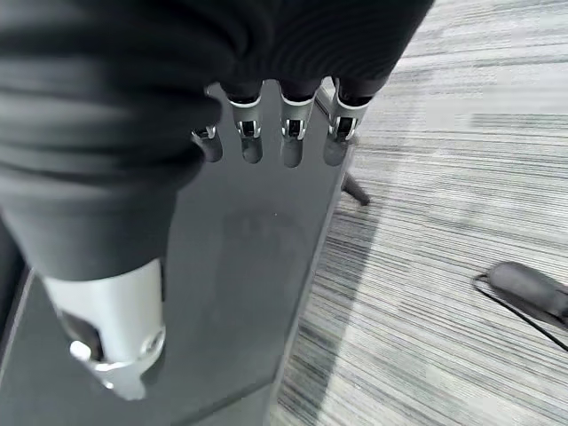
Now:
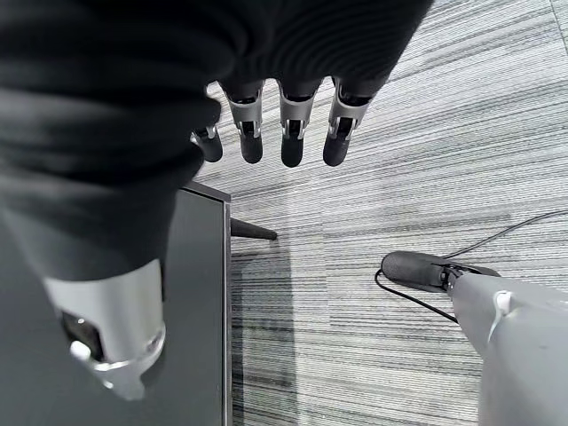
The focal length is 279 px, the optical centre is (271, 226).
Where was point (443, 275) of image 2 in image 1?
[566, 307]
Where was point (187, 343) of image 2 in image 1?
[279, 275]
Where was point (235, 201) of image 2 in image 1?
hidden
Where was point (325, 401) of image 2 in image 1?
[364, 375]
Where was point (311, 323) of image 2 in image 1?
[376, 300]
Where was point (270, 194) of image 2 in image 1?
[378, 155]
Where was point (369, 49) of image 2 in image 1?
on the gripper
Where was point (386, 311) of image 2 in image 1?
[470, 319]
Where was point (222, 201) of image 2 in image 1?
hidden
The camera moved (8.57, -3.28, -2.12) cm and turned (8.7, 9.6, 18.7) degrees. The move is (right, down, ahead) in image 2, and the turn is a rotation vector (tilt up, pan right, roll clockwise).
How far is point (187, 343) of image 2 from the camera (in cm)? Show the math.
Match in image 1: (279, 275)
Lens distortion: small
Without the rotation = (279, 275) rotated by (-8.7, -9.6, -18.7) degrees = (255, 322)
Parallax in x = 255 − 187 = 68 px
Pixels from centre = 255 − 271 = -16 px
Depth = (focal length × move right − pixels from centre × move ahead) ÷ parallax = (279 × 8.57 − (-16) × (-2.12)) ÷ 68 = (2391.03 − 33.92) ÷ 68 = 2357.11 ÷ 68 = 34.7 cm
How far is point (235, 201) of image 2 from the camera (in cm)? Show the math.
Match in image 1: hidden, so can't triangulate
Depth ≈ 73.9 cm
